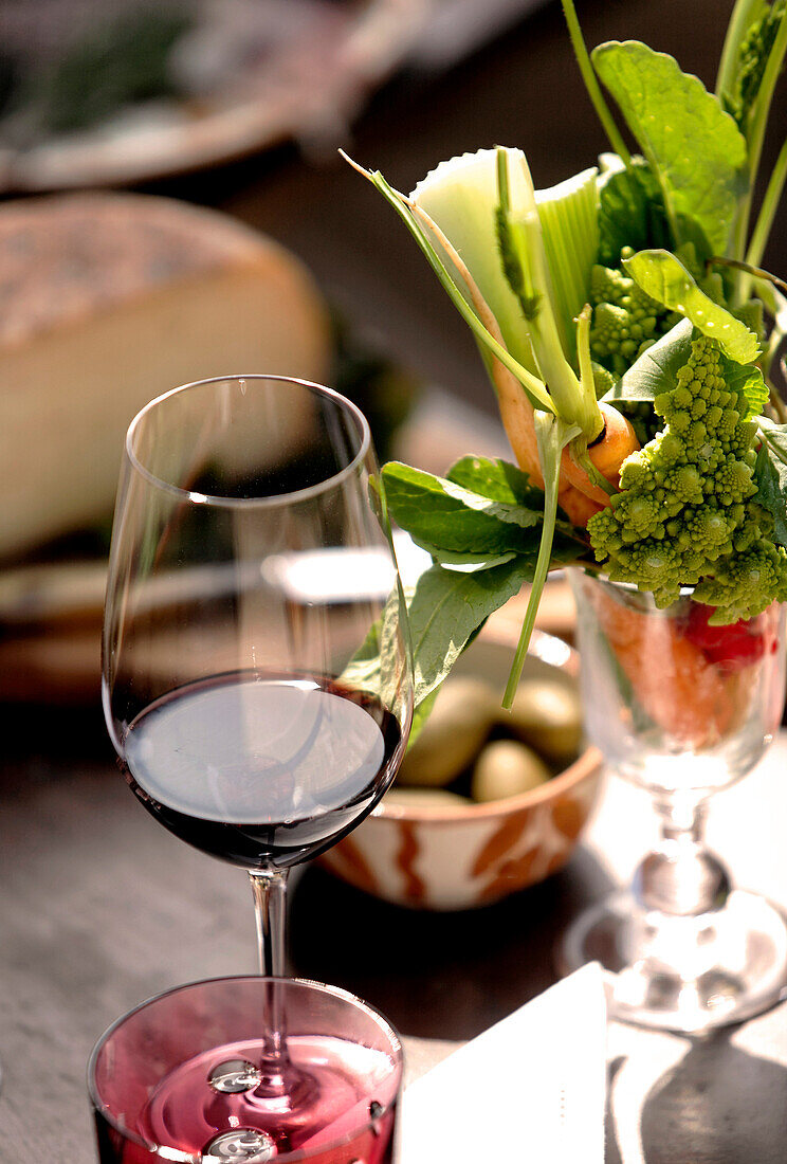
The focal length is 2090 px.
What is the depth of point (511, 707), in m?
0.760
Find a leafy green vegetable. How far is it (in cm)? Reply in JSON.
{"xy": [680, 141], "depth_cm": 63.9}
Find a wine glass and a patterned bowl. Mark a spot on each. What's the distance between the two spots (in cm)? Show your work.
Wine glass: pixel (254, 643), depth: about 58.6 cm
Patterned bowl: pixel (475, 830), depth: about 70.9 cm
Difference in the image plane: about 9.4 cm
Depth difference = 70.9 - 58.6 = 12.3 cm
Straight-line distance = sqrt(difference in the image plane^2 + depth difference^2) = sqrt(9.4^2 + 12.3^2) = 15.5 cm
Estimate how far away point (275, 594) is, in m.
0.582
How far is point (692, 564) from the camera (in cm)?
60.3
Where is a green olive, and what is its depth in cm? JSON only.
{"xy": [451, 733], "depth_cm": 74.3}
